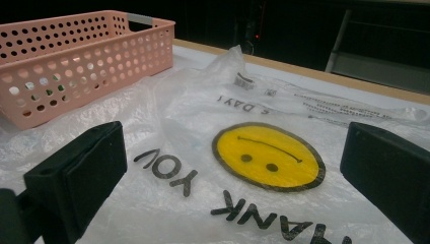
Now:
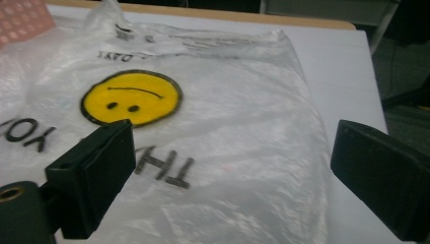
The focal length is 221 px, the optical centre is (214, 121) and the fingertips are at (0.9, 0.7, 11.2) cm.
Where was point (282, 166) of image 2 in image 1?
out of view
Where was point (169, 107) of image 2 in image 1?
[313, 174]
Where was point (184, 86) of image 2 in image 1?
[321, 153]
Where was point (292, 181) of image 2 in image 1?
out of view
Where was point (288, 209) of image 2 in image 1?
out of view
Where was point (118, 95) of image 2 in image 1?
[250, 147]
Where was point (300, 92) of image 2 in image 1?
out of view
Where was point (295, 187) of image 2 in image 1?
out of view
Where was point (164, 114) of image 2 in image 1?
[309, 182]
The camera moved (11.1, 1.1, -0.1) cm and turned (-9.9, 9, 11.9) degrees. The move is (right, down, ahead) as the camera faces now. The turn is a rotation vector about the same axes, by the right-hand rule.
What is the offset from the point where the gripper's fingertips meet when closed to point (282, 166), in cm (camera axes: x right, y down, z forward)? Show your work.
Same point in image 1: out of view, so can't triangulate
Depth: about 17.1 cm
Right of the camera = (x - centre x) * depth / focal length = (282 - 214) * 17.1 / 221 = 5.3 cm
Down from the camera = (y - centre y) * depth / focal length = (166 - 121) * 17.1 / 221 = 3.5 cm
From the fingertips = (right, down, depth) - fingertips = (5.3, 3.5, 17.1) - (0.9, 0.7, 11.2) = (4.4, 2.8, 5.9) cm
Between the fingers? no
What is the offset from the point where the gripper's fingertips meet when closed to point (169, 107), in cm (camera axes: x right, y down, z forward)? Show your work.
Same point in image 1: (313, 174)
Lens distortion: small
With the camera's turn undone = (313, 174) rotated by (9.9, -9, -11.9) degrees = (277, 117)
Disparity in x = 277 - 169 = 108 px
Pixels from centre = 277 - 214 = 63 px
Depth = (focal length * move right - pixels from centre * move ahead) / disparity = (221 * 11.1 - 63 * (-0.1)) / 108 = (2453.1 - (-6.3)) / 108 = 2459.4 / 108 = 22.8 cm
Right of the camera = (x - centre x) * depth / focal length = (169 - 214) * 22.8 / 221 = -4.6 cm
Down from the camera = (y - centre y) * depth / focal length = (107 - 121) * 22.8 / 221 = -1.4 cm
From the fingertips = (right, down, depth) - fingertips = (-4.6, -1.4, 22.8) - (0.9, 0.7, 11.2) = (-5.5, -2.1, 11.6) cm
Between the fingers? no
